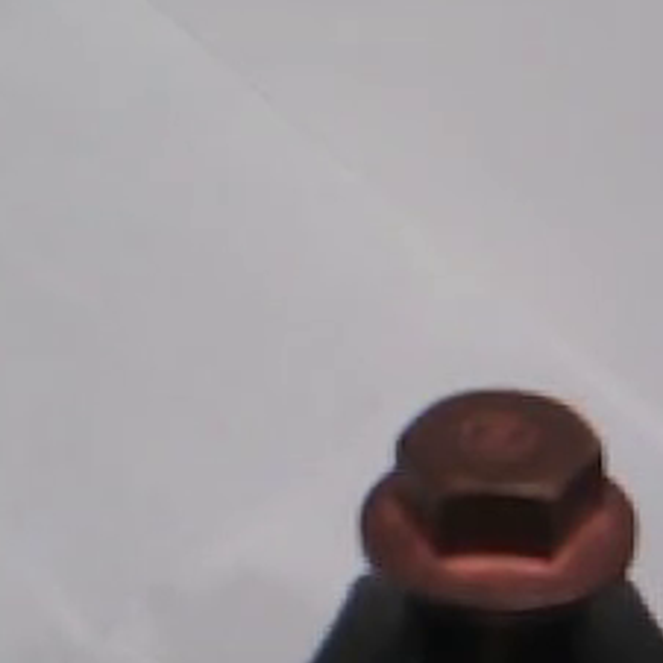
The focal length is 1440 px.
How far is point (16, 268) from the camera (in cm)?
51.0
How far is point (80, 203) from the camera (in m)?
0.567
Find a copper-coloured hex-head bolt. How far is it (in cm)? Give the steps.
Location: (497, 514)
Edge pixels: (368, 501), (626, 501)
Apparent size = 626 - 368 = 258 px
True size: about 1.8 cm
Distance from the camera = focal length * true size / apparent size = 1440 * 1.8 / 258 = 10.0 cm
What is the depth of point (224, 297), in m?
0.574
